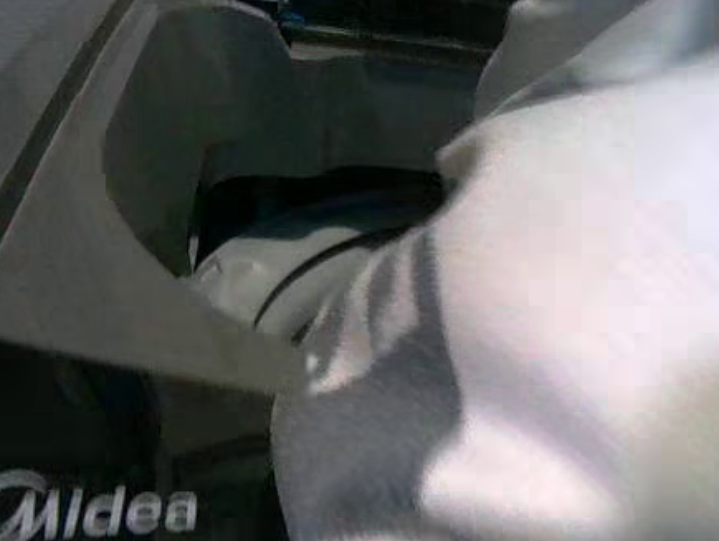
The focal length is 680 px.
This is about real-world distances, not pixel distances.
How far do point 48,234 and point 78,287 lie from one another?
0.018 m

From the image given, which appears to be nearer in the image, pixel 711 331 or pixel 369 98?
pixel 711 331

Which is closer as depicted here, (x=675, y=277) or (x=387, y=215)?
(x=675, y=277)

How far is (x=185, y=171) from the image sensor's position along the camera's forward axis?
279 mm

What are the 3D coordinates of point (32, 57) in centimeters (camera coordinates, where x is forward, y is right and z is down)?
(22.6, -10.4, -6.8)

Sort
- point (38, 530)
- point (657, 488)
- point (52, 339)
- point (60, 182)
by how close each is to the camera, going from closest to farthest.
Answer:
point (657, 488) → point (38, 530) → point (52, 339) → point (60, 182)

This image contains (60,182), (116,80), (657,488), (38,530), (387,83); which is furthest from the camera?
(387,83)

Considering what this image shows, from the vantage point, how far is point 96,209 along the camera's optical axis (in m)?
0.172

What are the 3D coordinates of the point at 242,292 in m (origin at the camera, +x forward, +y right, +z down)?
(0.339, -0.057, 0.011)

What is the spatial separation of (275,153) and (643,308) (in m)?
0.301

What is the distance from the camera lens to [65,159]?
183mm

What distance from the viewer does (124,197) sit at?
0.196 meters

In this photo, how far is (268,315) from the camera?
348mm

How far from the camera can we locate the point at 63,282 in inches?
5.95

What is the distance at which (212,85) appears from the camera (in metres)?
0.317

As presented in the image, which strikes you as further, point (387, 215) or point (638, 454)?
point (387, 215)

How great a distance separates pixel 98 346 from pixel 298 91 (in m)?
0.236

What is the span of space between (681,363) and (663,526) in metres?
0.018

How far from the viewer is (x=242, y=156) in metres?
0.350

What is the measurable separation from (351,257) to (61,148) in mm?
227

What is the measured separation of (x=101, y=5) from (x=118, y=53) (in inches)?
1.75

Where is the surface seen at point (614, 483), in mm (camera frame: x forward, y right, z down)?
(70, 28, 23)

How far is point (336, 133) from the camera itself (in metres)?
0.370
